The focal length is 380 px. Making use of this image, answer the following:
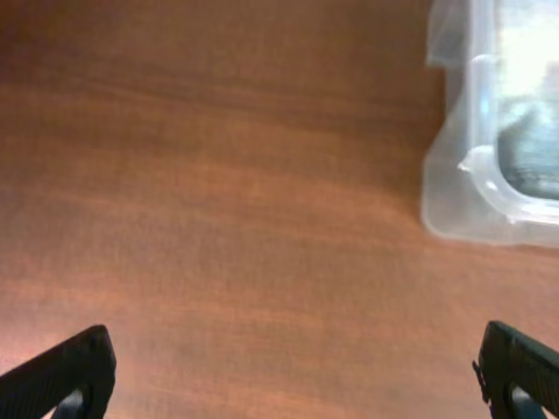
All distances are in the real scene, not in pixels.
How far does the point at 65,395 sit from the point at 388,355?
252 mm

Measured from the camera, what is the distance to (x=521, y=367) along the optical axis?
7.6 cm

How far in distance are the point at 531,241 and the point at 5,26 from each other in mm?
513

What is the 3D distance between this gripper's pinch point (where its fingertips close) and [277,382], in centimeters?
20.8

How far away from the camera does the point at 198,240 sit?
311 millimetres

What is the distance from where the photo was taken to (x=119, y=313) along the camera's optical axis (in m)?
0.296

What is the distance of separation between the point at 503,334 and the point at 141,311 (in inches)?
10.62

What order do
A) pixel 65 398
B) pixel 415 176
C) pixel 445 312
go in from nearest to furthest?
pixel 65 398, pixel 445 312, pixel 415 176

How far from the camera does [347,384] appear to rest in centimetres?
27.8

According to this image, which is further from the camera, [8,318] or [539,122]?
[8,318]

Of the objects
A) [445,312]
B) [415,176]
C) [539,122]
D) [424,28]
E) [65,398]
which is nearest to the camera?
[65,398]

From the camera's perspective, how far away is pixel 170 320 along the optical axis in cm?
29.4

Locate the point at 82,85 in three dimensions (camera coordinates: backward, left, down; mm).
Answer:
(-354, 180, -113)

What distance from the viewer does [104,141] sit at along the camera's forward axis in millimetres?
337

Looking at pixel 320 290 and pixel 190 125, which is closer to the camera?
pixel 320 290

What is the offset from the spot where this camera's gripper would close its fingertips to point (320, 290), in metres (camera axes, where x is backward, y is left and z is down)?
(-0.203, -0.029, 0.030)

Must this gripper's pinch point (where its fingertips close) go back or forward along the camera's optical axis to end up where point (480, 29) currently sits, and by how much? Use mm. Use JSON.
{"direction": "forward", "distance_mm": 113}

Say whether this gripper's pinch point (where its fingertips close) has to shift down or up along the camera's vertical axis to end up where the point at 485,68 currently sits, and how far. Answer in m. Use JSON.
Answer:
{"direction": "up", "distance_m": 0.111}

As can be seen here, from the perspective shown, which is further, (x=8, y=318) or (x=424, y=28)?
(x=424, y=28)

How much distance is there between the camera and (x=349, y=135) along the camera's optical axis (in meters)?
0.336

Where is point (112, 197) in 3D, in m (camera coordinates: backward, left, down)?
(-0.323, 0.139, -0.010)

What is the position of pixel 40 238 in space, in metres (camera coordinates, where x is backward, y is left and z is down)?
(-0.314, 0.193, 0.023)

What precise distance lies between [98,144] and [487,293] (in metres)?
0.350

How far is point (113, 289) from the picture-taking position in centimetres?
30.1

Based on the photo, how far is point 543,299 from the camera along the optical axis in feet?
0.959

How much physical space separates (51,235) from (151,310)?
0.104 m

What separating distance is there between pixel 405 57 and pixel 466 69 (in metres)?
0.161
